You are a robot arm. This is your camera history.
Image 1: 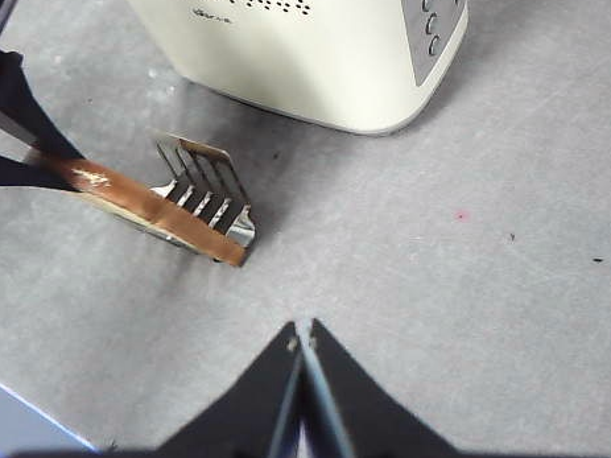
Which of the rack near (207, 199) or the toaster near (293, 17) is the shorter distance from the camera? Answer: Looks like the toaster.
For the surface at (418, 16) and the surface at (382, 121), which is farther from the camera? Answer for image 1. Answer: the surface at (382, 121)
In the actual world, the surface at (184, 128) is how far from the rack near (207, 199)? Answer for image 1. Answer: My estimate is 88 millimetres.
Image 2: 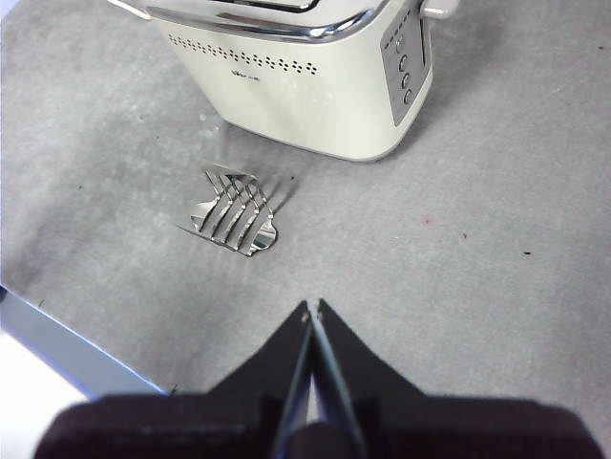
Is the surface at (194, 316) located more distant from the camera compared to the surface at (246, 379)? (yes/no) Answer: yes
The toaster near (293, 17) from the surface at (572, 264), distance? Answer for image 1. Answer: They're about 240 millimetres apart.
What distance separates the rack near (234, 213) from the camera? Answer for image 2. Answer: Roughly 494 millimetres from the viewpoint.
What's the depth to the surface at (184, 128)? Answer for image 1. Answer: The surface at (184, 128) sits about 538 millimetres away.
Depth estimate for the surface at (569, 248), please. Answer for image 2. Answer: I'd estimate 378 millimetres.
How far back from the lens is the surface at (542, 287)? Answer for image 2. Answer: Its depth is about 370 millimetres.
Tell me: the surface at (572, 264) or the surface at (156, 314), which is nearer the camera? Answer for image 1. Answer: The surface at (572, 264) sits closer.
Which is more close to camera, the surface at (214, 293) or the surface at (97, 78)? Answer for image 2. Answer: Closer: the surface at (214, 293)
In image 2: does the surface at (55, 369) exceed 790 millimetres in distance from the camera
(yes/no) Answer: no
